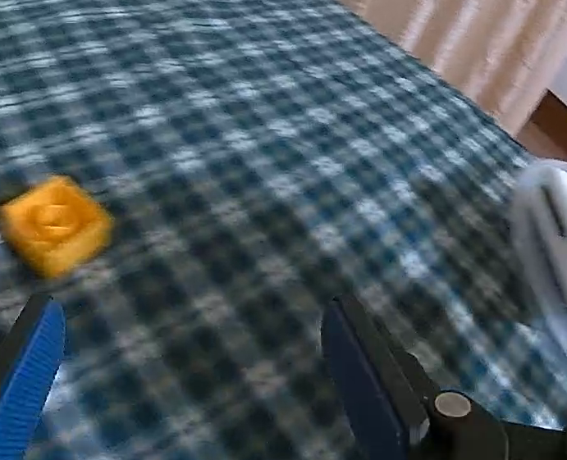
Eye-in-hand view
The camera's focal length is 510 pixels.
Operator: What's the z-distance of point (52,165) from the camera? Answer in meters.
Robot: I'd estimate 0.227 metres.
Operator: What's the z-distance of point (564,8) from the camera? Answer in meters.
Robot: I'd estimate 1.098 metres.
Operator: What's the z-distance of point (101,123) from the camera? Answer in meters.
Robot: I'd estimate 0.256 metres.
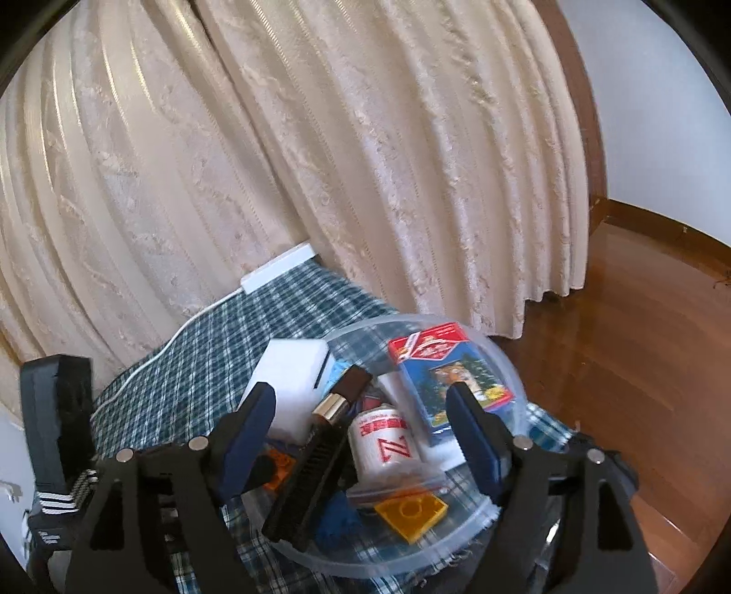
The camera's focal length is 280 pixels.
Operator: What's the z-distance of point (204,163) from the camera? Answer in meters.
Robot: I'd estimate 0.440 metres.
Operator: What's the z-distance of point (401,80) from the camera? Answer in meters.
Robot: I'd estimate 0.464 metres.
Operator: What's the z-distance of point (190,363) from the camera? Answer in meters.
Robot: I'd estimate 0.427 metres.
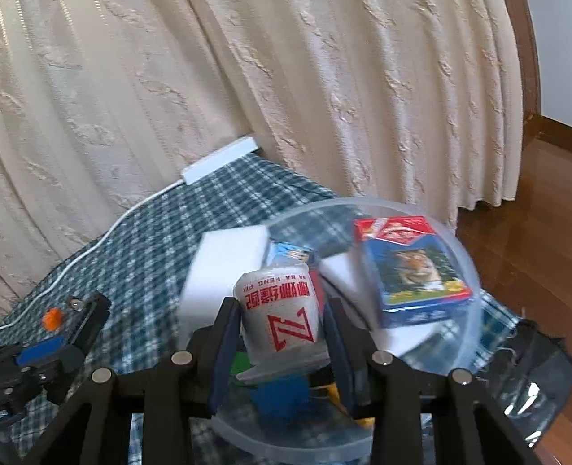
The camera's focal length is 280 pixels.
Operator: What's the z-distance of point (219,178) from the camera? Answer in meters.
Robot: I'd estimate 0.522 metres.
Operator: What's the z-distance of point (367,380) from the camera? Answer in meters.
Robot: I'd estimate 0.073 metres.
Operator: What's the z-distance of point (447,65) from the camera? Answer in meters.
Robot: I'd estimate 0.577 metres.
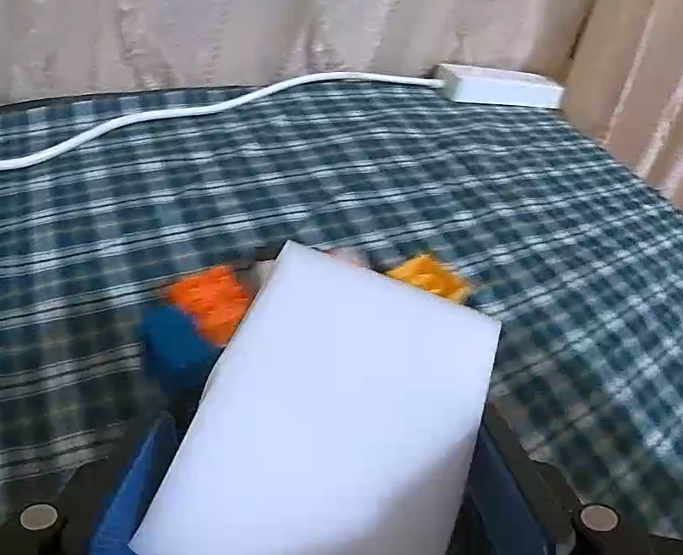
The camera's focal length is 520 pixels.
Operator: What's the z-distance of point (516,138) from the camera? Answer in meters.
Robot: I'd estimate 0.481 metres.
Operator: What's the z-distance of point (481,84) from the camera? Answer in meters.
Robot: I'd estimate 0.520 metres.
Operator: What's the z-distance of point (549,74) from the camera? Answer in meters.
Robot: I'd estimate 0.595 metres.
